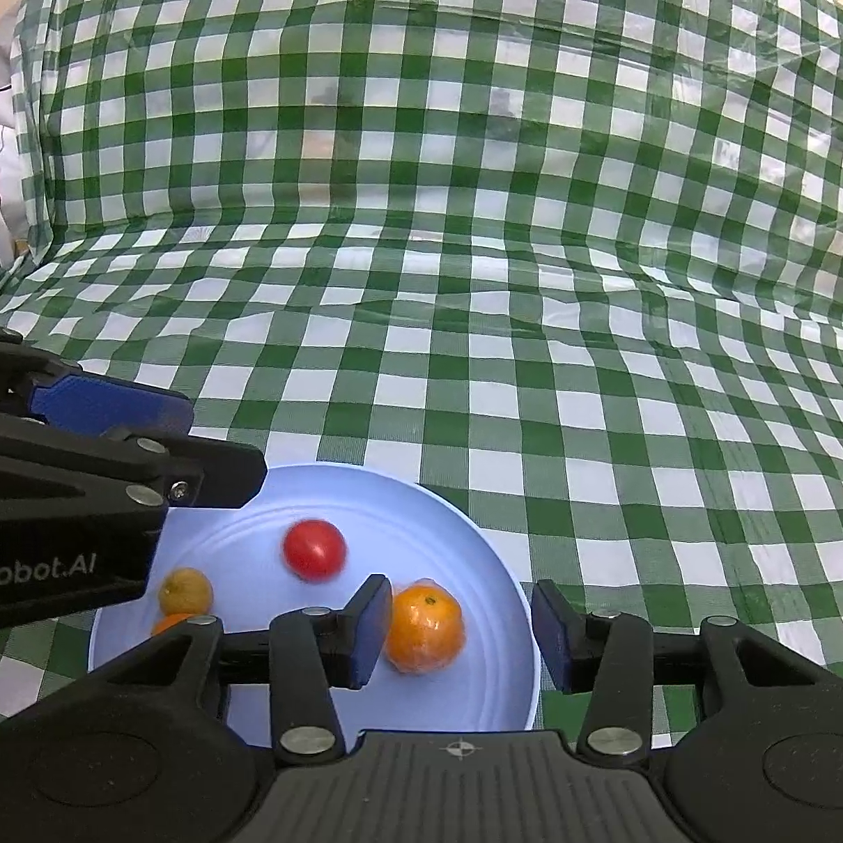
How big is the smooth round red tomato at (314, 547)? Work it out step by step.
True size ~ 2.8 cm
Opposite edges: (314, 520), (314, 581)
Size in pixels = 581 - 520 = 61 px
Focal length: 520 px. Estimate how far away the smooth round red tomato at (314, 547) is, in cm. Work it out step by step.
Depth = focal length * true size / size in pixels = 520 * 2.8 / 61 = 23.9 cm
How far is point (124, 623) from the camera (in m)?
0.196
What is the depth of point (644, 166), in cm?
44.9
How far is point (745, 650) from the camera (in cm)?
7.8
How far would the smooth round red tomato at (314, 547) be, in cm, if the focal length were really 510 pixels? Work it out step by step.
Depth = focal length * true size / size in pixels = 510 * 2.8 / 61 = 23.4 cm
